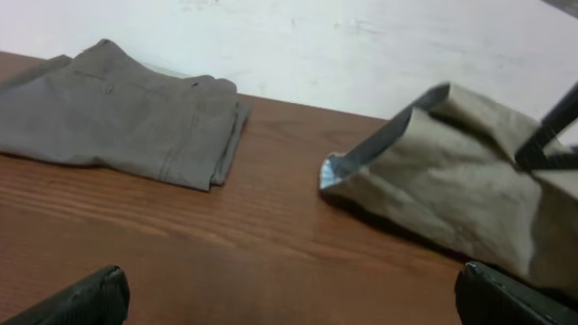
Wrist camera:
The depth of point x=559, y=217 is 9.9 inches.
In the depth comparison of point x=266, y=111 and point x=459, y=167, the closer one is point x=459, y=167.
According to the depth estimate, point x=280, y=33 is 21.6 inches from the camera.
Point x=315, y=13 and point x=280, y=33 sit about 2.5 inches from each other.
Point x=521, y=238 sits 10.9 inches from the camera.
